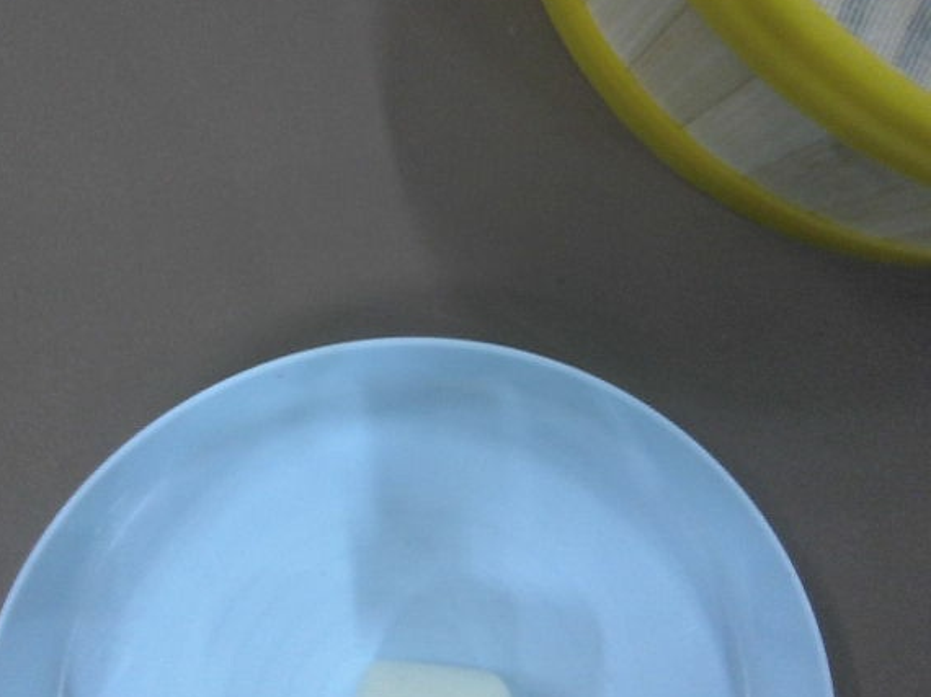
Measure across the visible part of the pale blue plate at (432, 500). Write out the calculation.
True span ~ 17.7 cm
Edges: (44, 536), (773, 536)
Span in the image = 773 - 44 = 729 px
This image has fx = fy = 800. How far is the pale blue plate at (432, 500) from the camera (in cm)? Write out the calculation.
Depth = focal length * true span / span in the image = 800 * 17.7 / 729 = 19.4 cm
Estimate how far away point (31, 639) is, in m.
0.189
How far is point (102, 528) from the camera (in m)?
0.194
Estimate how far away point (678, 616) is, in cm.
21.4
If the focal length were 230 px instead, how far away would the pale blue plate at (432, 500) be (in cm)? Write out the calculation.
Depth = focal length * true span / span in the image = 230 * 17.7 / 729 = 5.6 cm
